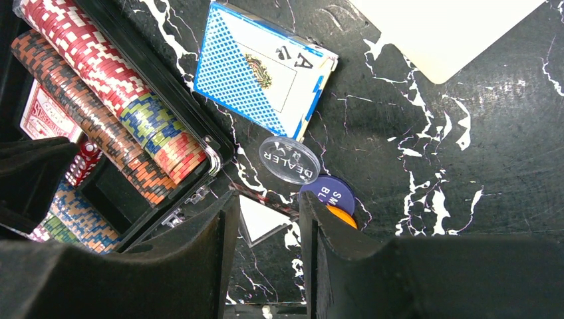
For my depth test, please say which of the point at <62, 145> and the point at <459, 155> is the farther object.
the point at <62, 145>
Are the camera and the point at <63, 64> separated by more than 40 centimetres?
no
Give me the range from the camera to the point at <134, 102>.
~21.8 centimetres
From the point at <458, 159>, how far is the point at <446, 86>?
~5.0 centimetres
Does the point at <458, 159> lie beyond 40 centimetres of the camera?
no
